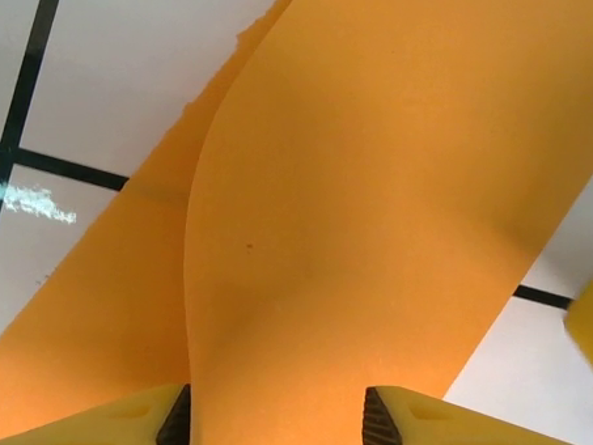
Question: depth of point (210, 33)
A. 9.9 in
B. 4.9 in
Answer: B

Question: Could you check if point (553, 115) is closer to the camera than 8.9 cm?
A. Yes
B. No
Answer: B

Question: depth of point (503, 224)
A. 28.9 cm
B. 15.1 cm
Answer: B

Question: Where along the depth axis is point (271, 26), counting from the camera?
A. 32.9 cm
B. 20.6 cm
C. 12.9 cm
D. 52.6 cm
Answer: C

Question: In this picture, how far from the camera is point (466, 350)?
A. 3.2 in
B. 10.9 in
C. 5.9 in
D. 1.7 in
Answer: C

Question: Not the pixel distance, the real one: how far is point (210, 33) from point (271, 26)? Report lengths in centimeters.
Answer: 1.6 cm.

